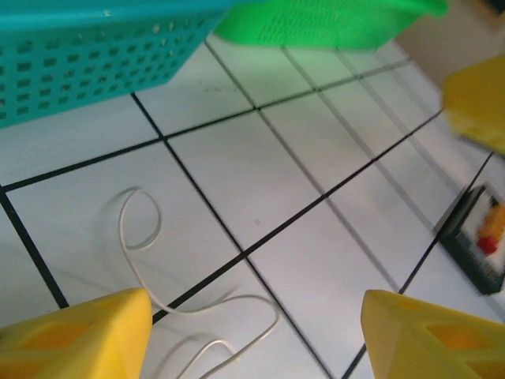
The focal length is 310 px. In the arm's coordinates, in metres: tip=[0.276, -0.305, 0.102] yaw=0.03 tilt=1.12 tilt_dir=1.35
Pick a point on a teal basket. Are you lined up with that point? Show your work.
Teal basket: at (72, 53)
Going straight down, the gripper lands at: (173, 345)
Gap right in the image ~ -0.082 m
Gap up in the image ~ 0.110 m
Image right, in the arm's axes = (cos(yaw), sin(yaw)) = (cos(0.03), sin(0.03)) = (1.000, 0.030)
Image up, in the arm's axes = (-sin(yaw), cos(yaw)) = (-0.030, 1.000)
Move = gap right * image right + gap up * image up = -0.082 * (1.000, 0.030) + 0.110 * (-0.030, 1.000) = (-0.085, 0.108) m
Target = tip + move = (0.276, -0.305) + (-0.085, 0.108) = (0.191, -0.197) m
Length of the move = sqrt((-0.085)**2 + 0.108**2) = 0.137 m
Lined up (within 0.02 m)? 0.137 >= 0.02, so no
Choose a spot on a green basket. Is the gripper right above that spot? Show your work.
Green basket: at (342, 24)
Going straight down, the gripper lands at: (173, 345)
Gap right in the image ~ 0.127 m
Gap up in the image ~ 0.322 m
Image right, in the arm's axes = (cos(yaw), sin(yaw)) = (cos(0.03), sin(0.03)) = (1.000, 0.030)
Image up, in the arm's axes = (-sin(yaw), cos(yaw)) = (-0.030, 1.000)
Move = gap right * image right + gap up * image up = 0.127 * (1.000, 0.030) + 0.322 * (-0.030, 1.000) = (0.117, 0.326) m
Target = tip + move = (0.276, -0.305) + (0.117, 0.326) = (0.393, 0.021) m
Length of the move = sqrt(0.117**2 + 0.326**2) = 0.346 m
Lined up (within 0.02 m)? 0.346 >= 0.02, so no
